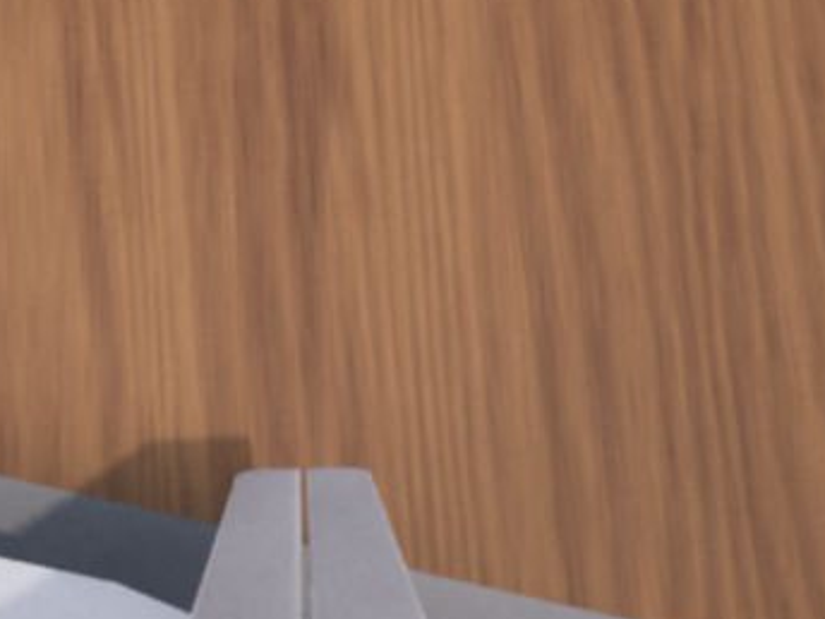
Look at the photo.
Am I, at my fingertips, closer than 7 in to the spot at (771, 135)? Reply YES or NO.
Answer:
YES
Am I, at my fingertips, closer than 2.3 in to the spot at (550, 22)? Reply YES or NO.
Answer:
NO
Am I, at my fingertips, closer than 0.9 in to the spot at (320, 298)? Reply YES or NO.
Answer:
NO
